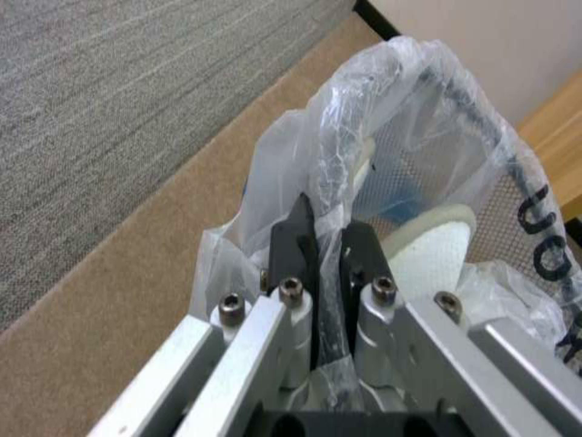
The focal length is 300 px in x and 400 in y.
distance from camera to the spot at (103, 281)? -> 42.7 centimeters.
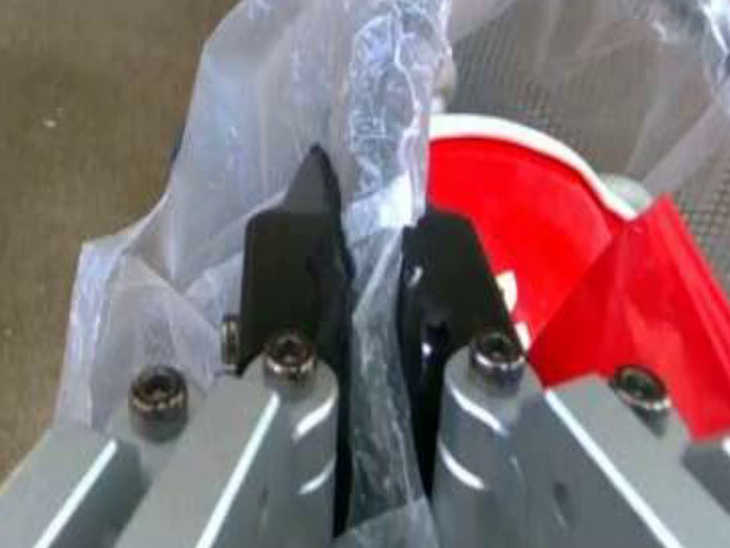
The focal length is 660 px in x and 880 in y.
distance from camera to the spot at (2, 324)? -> 53.4 centimeters.
